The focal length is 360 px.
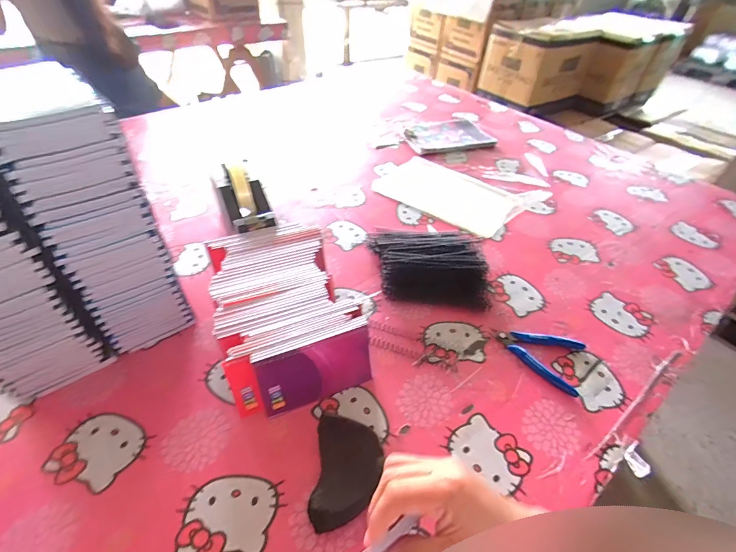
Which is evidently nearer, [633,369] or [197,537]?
[197,537]

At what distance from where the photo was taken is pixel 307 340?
40.1 cm

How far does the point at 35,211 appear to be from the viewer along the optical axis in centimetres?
31.5

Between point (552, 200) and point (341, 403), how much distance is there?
0.604 metres

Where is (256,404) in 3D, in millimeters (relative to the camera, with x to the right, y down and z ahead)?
(-124, 144, 406)

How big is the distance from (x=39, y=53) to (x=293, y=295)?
1.591 m

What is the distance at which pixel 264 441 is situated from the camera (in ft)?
1.279

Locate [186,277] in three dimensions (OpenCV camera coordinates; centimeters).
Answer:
(-27.5, 0.2, 55.5)

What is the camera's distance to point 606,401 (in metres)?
0.444

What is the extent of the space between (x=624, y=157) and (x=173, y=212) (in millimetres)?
1020

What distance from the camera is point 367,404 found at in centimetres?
42.7

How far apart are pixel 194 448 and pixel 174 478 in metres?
0.030

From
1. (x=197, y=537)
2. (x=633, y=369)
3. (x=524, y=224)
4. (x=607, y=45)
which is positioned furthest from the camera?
(x=607, y=45)

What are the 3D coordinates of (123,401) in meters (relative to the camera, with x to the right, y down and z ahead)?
(-0.279, 0.144, 0.418)

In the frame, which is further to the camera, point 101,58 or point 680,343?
point 101,58

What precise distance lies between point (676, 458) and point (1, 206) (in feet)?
5.678

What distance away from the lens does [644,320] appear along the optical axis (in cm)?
53.7

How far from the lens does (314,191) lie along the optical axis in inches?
29.10

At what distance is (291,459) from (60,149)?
0.356 m

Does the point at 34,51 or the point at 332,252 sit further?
the point at 34,51

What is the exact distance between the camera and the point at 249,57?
190.1cm

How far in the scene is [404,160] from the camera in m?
0.839

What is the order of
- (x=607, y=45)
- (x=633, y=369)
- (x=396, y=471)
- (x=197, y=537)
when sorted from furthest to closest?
(x=607, y=45), (x=633, y=369), (x=197, y=537), (x=396, y=471)
